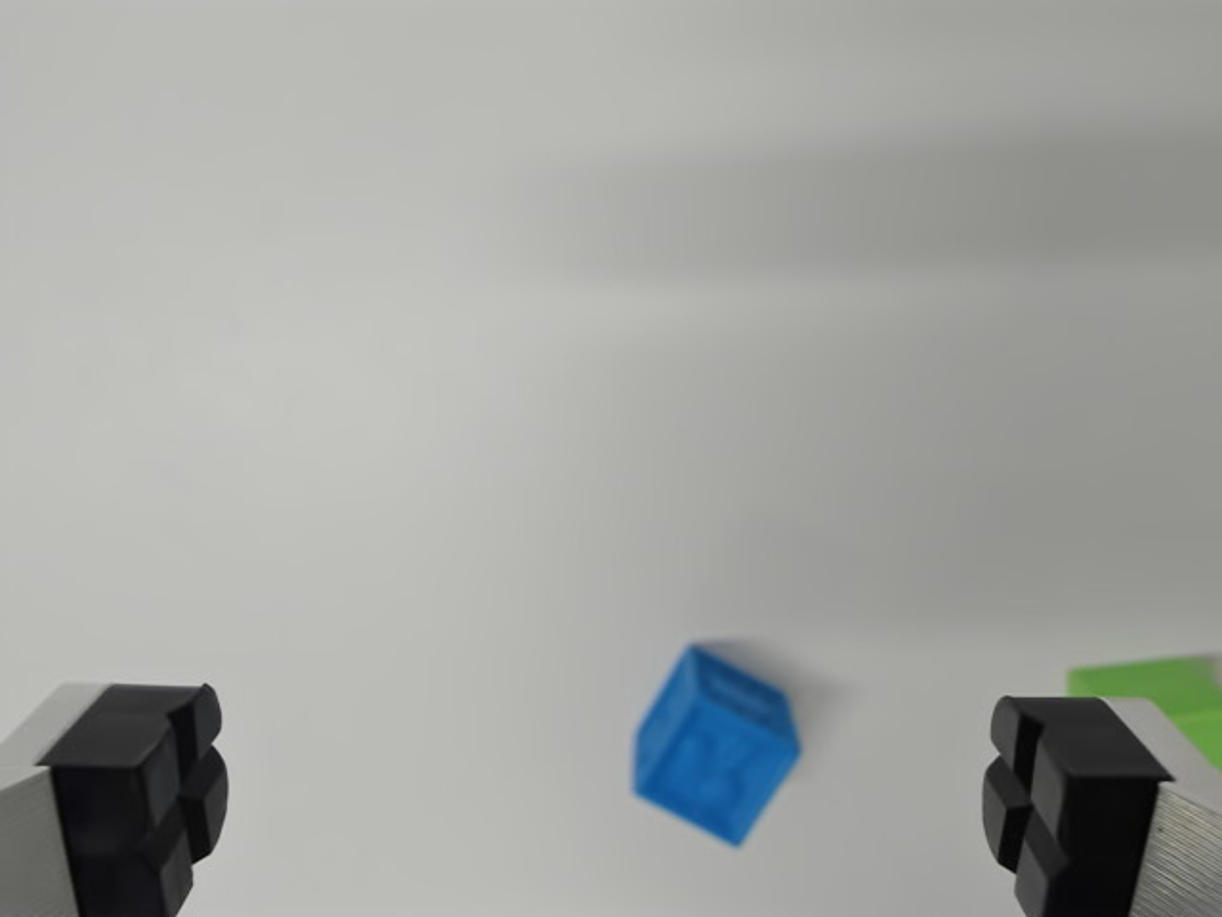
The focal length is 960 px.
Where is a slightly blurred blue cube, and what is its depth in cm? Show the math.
Position in the image: (715, 744)
Edge pixels: (676, 814), (757, 676)
Size in pixels = √((757 - 676)² + (814 - 676)²) = 160 px
Actual size ≈ 7.2 cm
Distance from the camera = focal length · actual size / size in pixels = 960 · 7.2 / 160 = 43.2 cm
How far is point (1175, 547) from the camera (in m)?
0.437
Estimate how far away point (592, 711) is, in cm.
46.6
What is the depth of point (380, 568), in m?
0.456
